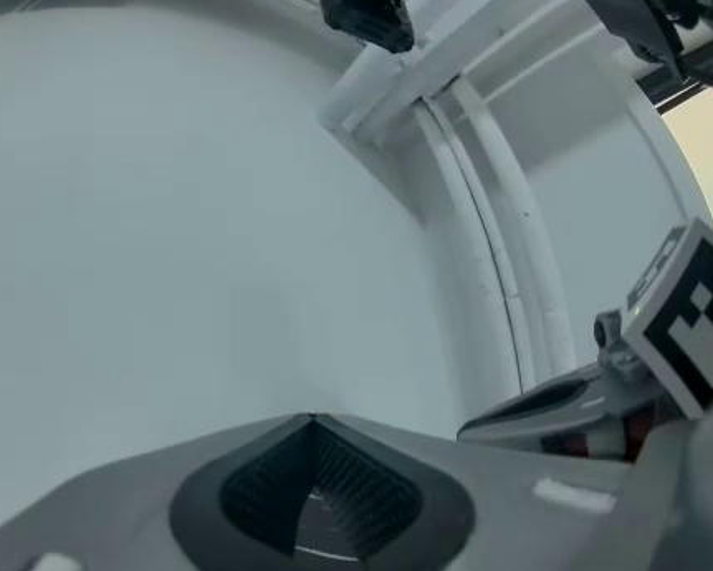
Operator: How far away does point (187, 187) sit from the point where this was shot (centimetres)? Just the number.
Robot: 54.4
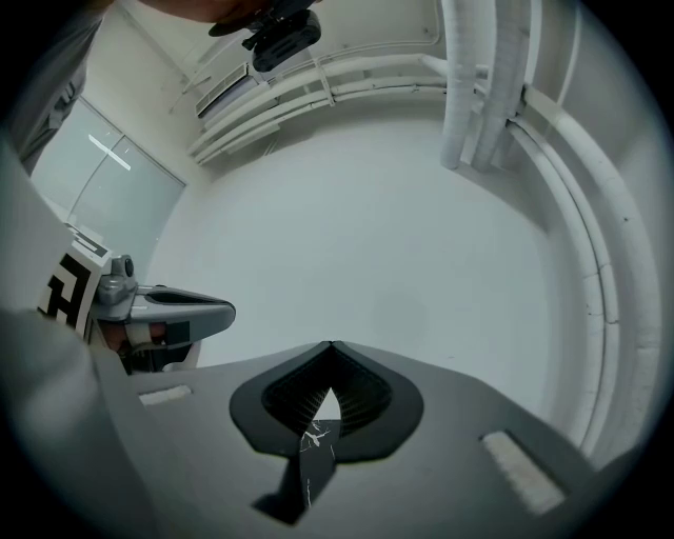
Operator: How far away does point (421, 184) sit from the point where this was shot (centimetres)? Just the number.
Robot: 75.3
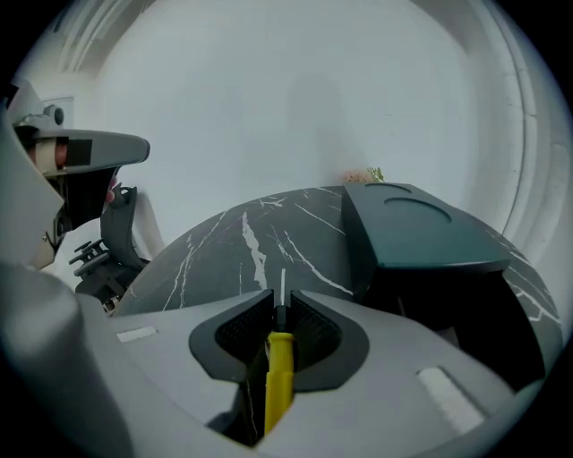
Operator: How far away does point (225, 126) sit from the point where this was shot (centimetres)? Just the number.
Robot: 45.6
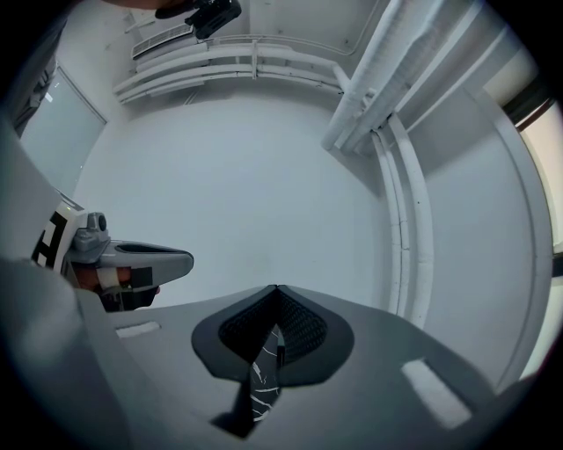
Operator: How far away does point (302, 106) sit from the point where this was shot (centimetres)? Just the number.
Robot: 120.8
